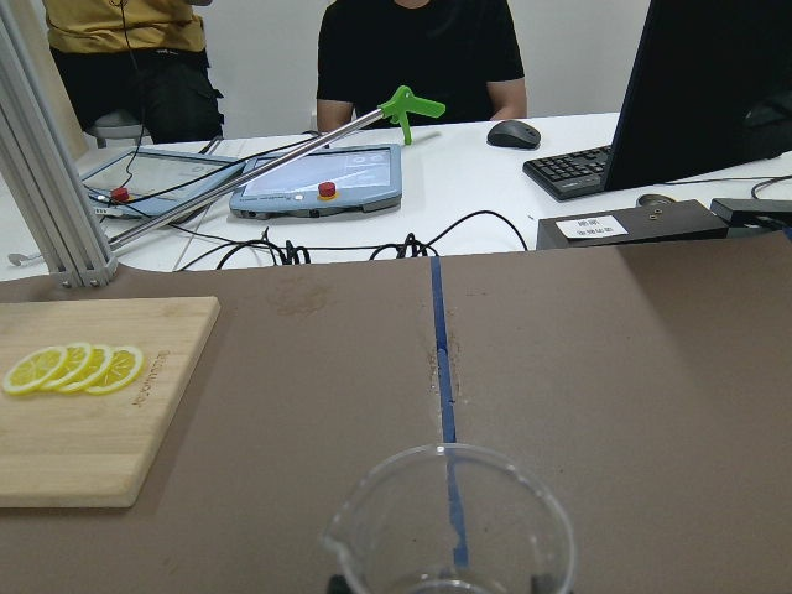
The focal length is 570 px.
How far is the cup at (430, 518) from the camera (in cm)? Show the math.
True span ≈ 16.1 cm
Endpoints: (333, 518), (567, 518)
Span in pixels = 567 - 333 = 234 px
Distance from the camera = focal length · true span / span in pixels = 570 · 16.1 / 234 = 39.2 cm
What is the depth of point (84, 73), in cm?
153.5
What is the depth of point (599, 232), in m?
0.746
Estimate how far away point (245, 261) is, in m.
0.874
